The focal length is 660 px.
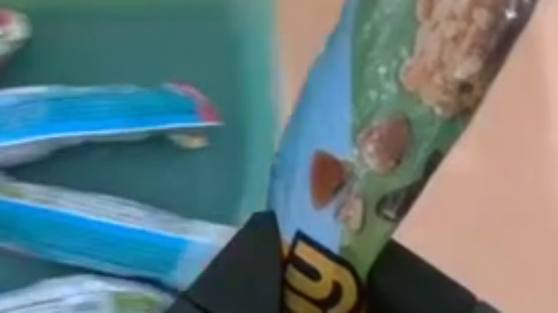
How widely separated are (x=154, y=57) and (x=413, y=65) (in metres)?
0.257

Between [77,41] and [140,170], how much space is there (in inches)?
2.86

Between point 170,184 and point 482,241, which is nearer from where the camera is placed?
point 170,184

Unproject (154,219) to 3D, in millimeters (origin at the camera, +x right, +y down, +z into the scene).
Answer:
(-56, 28, 289)

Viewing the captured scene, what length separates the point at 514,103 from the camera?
361mm

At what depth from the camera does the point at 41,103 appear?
285mm

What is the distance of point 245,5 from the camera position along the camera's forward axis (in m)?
0.321

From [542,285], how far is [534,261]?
1.3cm

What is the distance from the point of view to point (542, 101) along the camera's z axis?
0.364m

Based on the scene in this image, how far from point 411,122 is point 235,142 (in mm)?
244

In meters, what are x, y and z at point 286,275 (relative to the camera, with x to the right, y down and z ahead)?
(0.001, 0.016, 0.088)

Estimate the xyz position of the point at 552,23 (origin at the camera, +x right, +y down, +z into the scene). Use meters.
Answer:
(0.154, -0.076, 0.373)

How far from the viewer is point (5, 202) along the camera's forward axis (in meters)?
0.276

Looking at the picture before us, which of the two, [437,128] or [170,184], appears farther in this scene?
[170,184]

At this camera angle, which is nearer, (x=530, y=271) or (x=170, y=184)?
(x=170, y=184)

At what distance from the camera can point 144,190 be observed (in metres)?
0.313

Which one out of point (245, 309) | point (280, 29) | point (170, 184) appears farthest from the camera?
point (280, 29)

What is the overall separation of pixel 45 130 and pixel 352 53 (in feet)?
0.737

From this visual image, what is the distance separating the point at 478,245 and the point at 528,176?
48 mm

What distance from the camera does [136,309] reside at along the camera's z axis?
0.918 feet

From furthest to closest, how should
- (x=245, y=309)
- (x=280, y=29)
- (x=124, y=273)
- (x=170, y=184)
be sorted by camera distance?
(x=280, y=29)
(x=170, y=184)
(x=124, y=273)
(x=245, y=309)

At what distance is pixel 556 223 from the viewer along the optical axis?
1.158ft

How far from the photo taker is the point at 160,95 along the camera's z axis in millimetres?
296
